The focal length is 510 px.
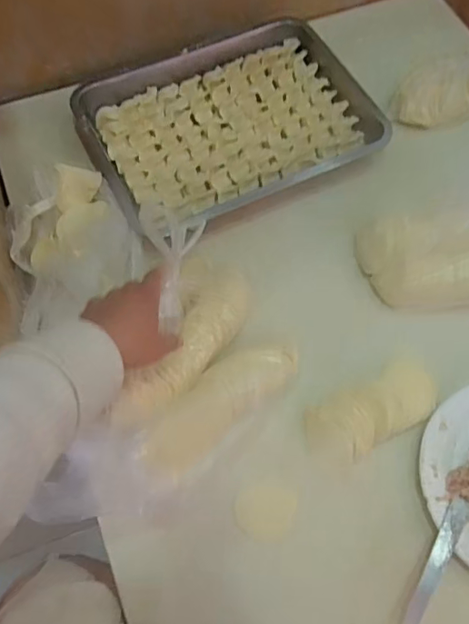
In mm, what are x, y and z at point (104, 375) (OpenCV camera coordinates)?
(-105, 51, 409)

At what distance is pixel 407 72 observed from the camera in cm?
76.7

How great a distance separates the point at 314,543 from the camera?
53.1 centimetres

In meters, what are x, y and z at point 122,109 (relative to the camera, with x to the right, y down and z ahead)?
(-0.167, -0.302, 0.767)

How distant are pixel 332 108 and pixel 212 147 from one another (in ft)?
0.633

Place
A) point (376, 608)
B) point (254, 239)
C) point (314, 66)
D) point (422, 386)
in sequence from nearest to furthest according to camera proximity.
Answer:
1. point (376, 608)
2. point (422, 386)
3. point (254, 239)
4. point (314, 66)

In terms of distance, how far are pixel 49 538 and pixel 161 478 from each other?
56.7cm

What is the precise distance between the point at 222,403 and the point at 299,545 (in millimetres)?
169

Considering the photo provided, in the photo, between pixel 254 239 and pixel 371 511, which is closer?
pixel 371 511

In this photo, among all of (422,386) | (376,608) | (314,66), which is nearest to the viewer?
(376,608)

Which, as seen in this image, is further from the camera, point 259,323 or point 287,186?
point 287,186

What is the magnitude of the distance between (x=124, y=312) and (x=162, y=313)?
0.075 meters

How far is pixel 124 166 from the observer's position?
28.59 inches

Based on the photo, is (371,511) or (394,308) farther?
(394,308)

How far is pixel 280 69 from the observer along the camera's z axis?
809 millimetres

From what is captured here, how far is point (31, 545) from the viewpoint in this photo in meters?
0.924

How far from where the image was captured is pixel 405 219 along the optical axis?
0.646 meters

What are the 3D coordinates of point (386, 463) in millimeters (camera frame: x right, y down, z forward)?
(169, 168, 561)

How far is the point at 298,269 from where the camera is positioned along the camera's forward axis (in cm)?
65.7

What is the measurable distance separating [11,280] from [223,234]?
267 mm

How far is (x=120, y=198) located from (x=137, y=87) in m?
0.212

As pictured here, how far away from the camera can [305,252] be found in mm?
668

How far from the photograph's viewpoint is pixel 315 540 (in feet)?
1.745
